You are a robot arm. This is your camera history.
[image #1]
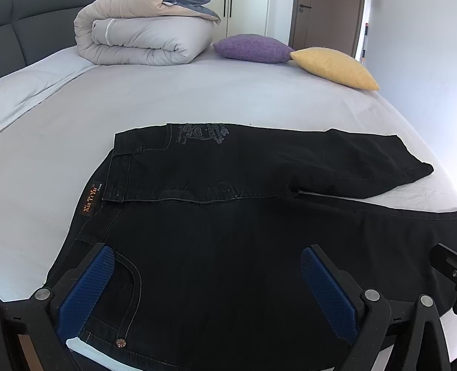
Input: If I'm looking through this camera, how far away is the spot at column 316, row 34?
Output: 210 cm
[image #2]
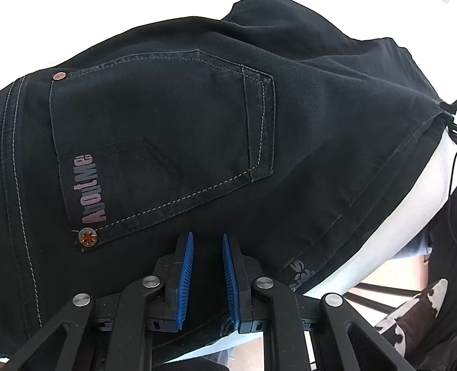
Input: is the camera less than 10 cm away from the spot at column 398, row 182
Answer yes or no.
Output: no
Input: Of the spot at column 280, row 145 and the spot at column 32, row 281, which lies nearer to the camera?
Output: the spot at column 32, row 281
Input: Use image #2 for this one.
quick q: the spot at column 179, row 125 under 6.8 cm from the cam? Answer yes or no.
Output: no
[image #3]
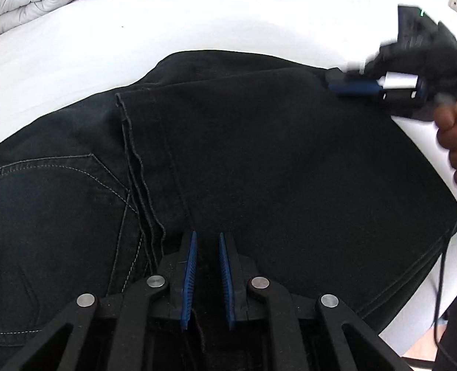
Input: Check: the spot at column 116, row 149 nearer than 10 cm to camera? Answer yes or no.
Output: no
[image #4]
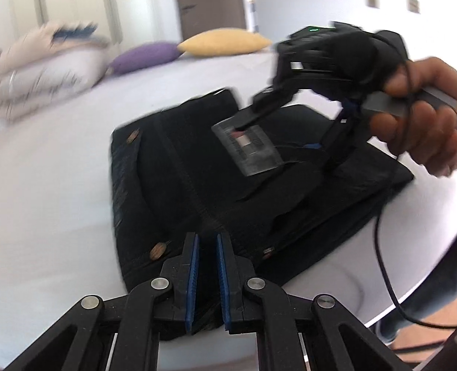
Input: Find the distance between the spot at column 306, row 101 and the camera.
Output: 58 cm
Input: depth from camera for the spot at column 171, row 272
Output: 9 cm
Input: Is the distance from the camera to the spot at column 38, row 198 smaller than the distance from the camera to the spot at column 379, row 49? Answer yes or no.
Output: no
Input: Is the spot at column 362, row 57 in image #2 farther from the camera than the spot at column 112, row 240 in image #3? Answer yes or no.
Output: yes
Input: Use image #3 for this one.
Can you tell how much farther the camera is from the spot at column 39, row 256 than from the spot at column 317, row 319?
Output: 5 cm
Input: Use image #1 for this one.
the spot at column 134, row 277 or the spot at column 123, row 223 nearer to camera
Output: the spot at column 134, row 277
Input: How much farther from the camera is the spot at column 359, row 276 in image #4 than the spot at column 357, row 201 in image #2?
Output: 8 cm
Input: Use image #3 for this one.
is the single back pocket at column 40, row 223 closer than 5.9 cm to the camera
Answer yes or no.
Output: no
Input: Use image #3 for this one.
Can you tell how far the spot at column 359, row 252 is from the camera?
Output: 12 cm
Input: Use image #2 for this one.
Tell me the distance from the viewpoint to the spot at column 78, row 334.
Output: 4 cm
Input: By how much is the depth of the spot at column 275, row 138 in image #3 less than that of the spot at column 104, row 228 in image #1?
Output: 11 cm
